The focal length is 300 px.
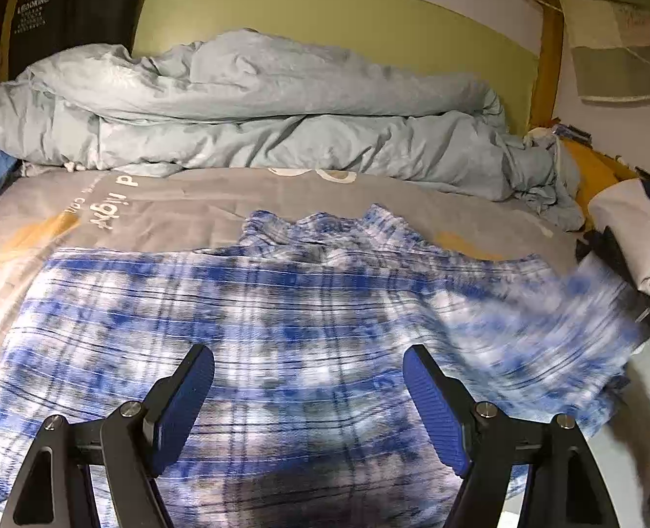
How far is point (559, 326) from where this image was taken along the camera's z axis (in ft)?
0.74

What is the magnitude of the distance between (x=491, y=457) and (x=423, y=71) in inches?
41.38

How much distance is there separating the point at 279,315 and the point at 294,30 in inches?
33.78

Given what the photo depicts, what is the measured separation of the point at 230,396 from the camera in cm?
14.0

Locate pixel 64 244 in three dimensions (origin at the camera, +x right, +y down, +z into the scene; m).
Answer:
(-0.295, -0.023, 0.244)

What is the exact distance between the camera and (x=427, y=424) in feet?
0.28

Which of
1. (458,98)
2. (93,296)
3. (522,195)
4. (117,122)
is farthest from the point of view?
(522,195)

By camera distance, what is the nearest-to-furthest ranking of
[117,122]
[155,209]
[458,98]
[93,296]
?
[93,296] → [155,209] → [117,122] → [458,98]

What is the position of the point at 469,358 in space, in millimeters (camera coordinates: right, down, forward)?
(103, 66, 189)

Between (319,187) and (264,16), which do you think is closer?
(319,187)

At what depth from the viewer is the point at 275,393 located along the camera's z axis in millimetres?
149

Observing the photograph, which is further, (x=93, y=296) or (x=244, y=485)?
(x=93, y=296)

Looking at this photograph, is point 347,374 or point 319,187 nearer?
point 347,374

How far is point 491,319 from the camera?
0.707 ft

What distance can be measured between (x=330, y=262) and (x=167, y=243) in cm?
18.7

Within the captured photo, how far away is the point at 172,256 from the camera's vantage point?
0.20 meters

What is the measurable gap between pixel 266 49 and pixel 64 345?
1.852ft

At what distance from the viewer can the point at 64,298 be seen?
14.2 centimetres

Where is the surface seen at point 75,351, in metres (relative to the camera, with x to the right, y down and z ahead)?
(-0.143, 0.051, 0.123)

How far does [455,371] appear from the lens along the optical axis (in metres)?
0.16

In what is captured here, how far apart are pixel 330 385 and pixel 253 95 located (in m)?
0.46

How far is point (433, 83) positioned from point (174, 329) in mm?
706

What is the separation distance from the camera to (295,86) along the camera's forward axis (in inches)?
17.83
